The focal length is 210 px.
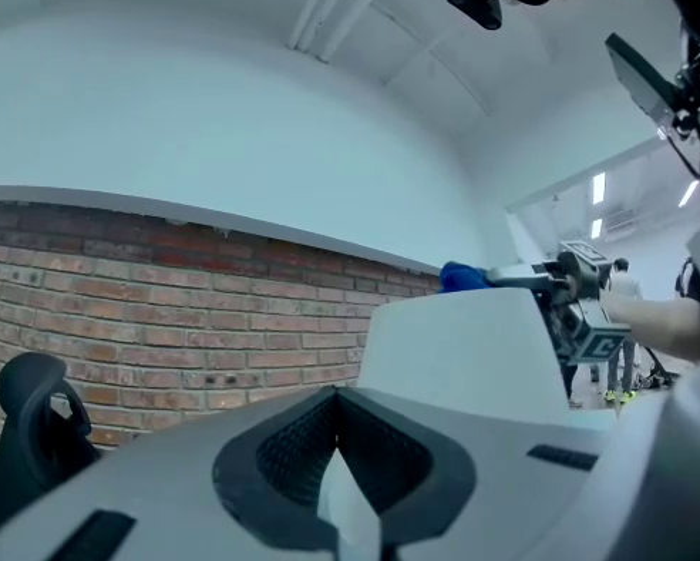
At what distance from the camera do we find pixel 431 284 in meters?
1.267

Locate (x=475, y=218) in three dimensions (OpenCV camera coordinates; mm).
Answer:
(1104, -537, 1710)

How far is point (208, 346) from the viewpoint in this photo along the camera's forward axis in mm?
540

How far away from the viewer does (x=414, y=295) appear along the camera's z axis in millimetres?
1142

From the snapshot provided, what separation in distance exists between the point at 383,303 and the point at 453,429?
93.1 cm

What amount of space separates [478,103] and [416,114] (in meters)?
0.768

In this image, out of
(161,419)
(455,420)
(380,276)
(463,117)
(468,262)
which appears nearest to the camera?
(455,420)

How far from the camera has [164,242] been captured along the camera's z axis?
52.3 centimetres

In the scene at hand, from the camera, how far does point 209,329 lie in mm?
555

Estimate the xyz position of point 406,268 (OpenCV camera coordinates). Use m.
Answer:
(0.304, -0.065, 1.146)

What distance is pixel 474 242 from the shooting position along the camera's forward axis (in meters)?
1.525

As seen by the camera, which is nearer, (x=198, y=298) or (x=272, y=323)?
(x=198, y=298)

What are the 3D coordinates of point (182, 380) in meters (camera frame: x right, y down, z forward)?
(-0.466, 0.286, 0.472)

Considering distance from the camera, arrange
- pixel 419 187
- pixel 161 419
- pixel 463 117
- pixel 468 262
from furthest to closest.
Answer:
pixel 463 117, pixel 468 262, pixel 419 187, pixel 161 419

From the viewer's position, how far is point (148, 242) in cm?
49.3

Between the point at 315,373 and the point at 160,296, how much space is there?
0.557 meters

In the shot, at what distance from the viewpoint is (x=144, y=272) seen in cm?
47.3

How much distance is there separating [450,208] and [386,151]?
0.626m

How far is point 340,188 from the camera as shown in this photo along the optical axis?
0.820 meters

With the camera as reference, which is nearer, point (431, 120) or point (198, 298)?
point (198, 298)

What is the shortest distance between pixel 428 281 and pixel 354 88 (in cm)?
136.6

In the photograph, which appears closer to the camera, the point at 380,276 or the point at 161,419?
the point at 161,419

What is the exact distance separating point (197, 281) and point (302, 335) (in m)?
0.389
